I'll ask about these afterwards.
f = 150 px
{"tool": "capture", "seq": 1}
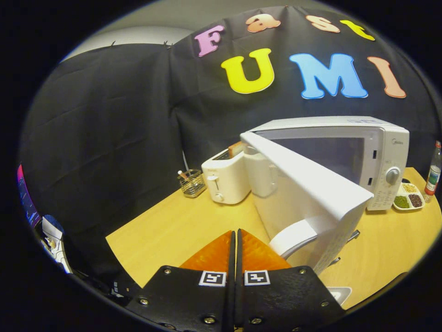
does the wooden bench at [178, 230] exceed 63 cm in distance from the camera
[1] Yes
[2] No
2
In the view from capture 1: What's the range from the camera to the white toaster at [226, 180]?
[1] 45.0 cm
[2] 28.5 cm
1
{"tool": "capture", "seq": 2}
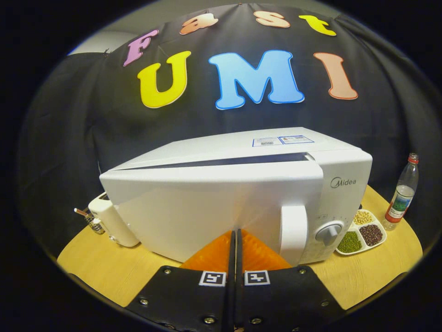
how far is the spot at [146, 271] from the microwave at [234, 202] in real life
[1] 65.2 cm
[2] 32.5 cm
2
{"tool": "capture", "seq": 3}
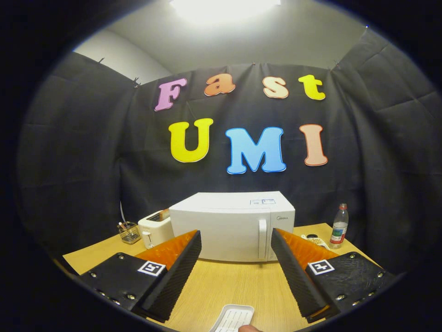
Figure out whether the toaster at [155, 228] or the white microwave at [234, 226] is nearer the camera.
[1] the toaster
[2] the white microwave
2
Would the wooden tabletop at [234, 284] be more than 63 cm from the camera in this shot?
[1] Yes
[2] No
2
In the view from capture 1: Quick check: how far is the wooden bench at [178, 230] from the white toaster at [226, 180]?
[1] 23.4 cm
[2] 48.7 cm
1
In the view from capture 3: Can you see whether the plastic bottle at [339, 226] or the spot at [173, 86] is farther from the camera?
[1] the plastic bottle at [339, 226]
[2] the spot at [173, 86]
2
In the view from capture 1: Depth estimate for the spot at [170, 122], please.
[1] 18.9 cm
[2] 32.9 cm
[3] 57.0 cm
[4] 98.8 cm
4
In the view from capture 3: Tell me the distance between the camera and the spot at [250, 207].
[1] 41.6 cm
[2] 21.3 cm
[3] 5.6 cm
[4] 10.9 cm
1
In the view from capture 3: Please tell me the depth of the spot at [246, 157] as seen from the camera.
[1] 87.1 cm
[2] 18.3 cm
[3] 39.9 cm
1
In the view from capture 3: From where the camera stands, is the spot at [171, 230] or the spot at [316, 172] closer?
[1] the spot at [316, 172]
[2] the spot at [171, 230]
2
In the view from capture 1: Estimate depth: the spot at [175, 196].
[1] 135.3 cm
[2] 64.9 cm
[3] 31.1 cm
2
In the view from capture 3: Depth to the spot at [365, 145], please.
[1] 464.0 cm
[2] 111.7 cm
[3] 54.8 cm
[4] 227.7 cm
3
